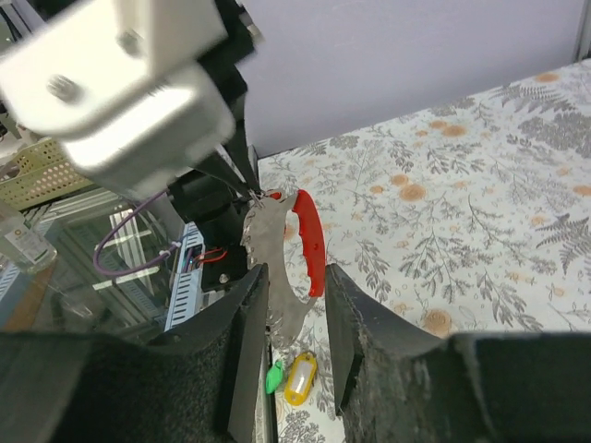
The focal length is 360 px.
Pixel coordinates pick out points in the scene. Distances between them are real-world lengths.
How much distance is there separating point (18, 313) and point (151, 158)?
0.67m

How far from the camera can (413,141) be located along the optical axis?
0.64 meters

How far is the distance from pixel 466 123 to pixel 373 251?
0.34m

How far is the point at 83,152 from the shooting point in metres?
0.09

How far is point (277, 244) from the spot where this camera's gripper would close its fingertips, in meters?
0.14

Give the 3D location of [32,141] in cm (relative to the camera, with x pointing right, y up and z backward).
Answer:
(-86.3, 27.3, -115.9)

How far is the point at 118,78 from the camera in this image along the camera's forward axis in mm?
87

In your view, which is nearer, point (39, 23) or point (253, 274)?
point (253, 274)

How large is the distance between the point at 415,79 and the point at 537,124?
262 mm

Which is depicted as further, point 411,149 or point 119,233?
point 119,233

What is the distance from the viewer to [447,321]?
14.57 inches

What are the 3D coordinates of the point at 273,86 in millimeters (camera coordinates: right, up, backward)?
(-50, 281, -727)

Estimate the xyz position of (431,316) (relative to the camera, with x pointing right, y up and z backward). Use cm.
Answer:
(14.0, -9.5, -37.9)

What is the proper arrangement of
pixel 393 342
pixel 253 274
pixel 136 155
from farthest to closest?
pixel 253 274 → pixel 136 155 → pixel 393 342

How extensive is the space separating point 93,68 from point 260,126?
71.1 cm

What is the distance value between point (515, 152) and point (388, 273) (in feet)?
0.97

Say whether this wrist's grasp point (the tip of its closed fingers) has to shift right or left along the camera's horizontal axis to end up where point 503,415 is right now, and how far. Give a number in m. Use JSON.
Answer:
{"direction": "right", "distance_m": 0.018}

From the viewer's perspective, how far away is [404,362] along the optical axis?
0.04 m

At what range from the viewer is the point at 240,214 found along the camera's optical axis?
1.925 ft

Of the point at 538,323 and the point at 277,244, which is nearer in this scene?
the point at 277,244

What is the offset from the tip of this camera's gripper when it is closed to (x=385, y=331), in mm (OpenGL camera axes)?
(20, -5, 70)

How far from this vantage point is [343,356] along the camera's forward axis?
8.5 cm

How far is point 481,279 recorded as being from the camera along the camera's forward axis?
1.302 ft

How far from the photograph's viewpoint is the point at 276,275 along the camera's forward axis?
0.29 meters

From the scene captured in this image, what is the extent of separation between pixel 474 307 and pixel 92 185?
87.2cm

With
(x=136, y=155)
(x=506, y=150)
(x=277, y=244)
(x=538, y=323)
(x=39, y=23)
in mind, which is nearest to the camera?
(x=136, y=155)

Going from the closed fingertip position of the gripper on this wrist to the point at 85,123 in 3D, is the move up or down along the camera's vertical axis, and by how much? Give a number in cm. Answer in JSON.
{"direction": "up", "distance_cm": 4.3}
